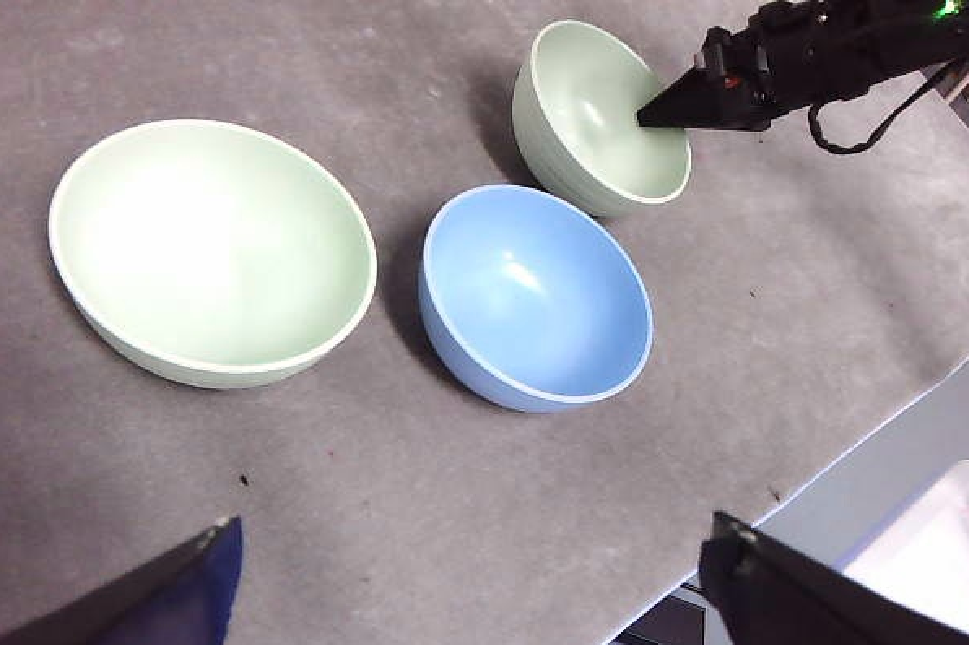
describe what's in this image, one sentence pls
Three empty bowls, two pale green and one blue, sit on a gray surface while a black robot gripper reaches into one of the green ones.

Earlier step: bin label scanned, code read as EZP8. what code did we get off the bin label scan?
EZP8

Is 79 cm more than the distance from the fingertips to the blue bowl at column 537, row 296?
Yes.

Needed: the hand-frame displacement taking the fingertips to the green bowl at column 212, row 247. Answer in a sentence.
Travel 13.4 cm left, 0.8 cm up and 26.4 cm forward.

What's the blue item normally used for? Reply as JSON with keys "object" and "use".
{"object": "blue bowl", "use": "holding or serving food"}

